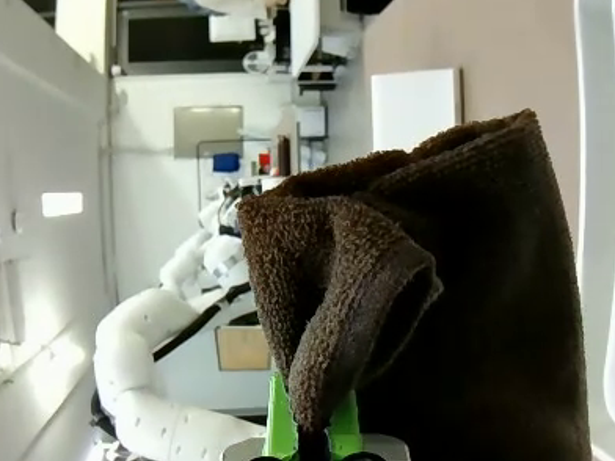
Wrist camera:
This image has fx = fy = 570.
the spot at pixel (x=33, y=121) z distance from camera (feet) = 13
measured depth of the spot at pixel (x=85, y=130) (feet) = 17
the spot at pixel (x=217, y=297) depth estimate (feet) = 4
